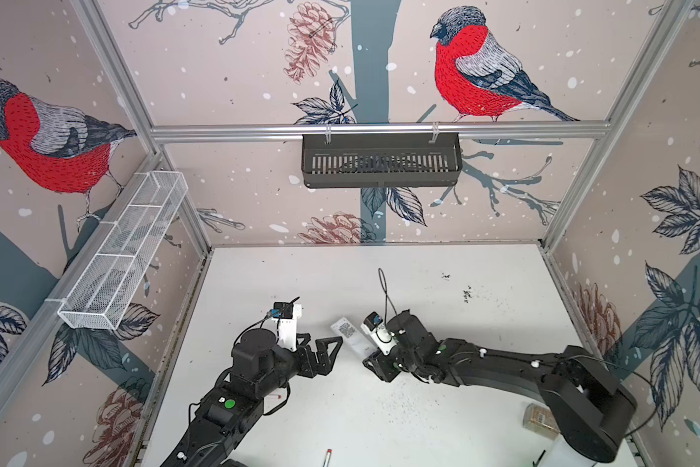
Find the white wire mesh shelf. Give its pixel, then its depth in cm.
(139, 219), 88.3 cm
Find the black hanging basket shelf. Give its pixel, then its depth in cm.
(329, 161), 97.7 cm
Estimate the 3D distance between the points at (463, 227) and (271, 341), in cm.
87.6
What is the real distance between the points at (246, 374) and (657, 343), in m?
0.877
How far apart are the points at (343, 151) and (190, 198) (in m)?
0.530
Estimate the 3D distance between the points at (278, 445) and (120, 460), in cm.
37.4
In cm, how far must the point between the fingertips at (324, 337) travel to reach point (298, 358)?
10.2
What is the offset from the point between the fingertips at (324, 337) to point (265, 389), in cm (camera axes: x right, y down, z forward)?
-8.8, 6.3, -15.4
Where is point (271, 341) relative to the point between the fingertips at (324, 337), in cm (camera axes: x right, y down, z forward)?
-7.1, -2.4, -17.9
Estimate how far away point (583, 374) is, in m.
0.513
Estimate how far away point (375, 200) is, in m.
1.174
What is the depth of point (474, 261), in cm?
121.7
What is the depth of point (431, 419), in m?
0.868
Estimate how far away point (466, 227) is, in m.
1.252
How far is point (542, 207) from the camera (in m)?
1.184
